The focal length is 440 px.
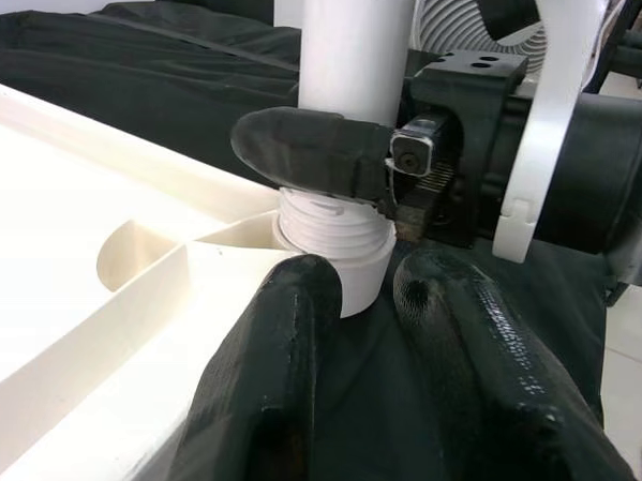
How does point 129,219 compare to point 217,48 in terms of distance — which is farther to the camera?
point 217,48

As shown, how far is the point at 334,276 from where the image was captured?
9.6cm

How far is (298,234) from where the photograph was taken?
0.17 m

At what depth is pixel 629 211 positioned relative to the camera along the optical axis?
0.11 meters

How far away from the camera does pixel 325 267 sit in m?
0.09

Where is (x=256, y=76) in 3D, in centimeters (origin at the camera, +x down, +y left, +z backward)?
(-15.6, 6.1, -41.3)

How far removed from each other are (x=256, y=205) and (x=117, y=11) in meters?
0.48

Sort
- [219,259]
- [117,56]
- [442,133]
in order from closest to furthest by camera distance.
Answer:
[442,133] → [219,259] → [117,56]

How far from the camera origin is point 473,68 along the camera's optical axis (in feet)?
0.39

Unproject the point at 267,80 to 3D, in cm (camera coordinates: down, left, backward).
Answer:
(-14.8, 4.9, -40.2)

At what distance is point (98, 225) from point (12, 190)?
0.181 ft

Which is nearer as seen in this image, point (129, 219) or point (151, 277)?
point (151, 277)

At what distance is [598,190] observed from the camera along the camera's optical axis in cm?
10.7

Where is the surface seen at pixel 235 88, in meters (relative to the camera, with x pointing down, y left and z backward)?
(-0.131, 0.073, -0.373)

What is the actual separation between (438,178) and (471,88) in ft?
0.08

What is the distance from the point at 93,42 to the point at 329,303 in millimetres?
477

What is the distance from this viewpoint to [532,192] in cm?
10.9

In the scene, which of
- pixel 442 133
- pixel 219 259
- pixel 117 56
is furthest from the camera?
pixel 117 56

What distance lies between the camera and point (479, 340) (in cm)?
6.2

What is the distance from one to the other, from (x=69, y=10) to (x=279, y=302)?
0.60 meters

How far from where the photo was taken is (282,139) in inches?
5.32

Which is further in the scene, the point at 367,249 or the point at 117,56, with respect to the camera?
the point at 117,56

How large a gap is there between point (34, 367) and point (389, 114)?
0.414 feet
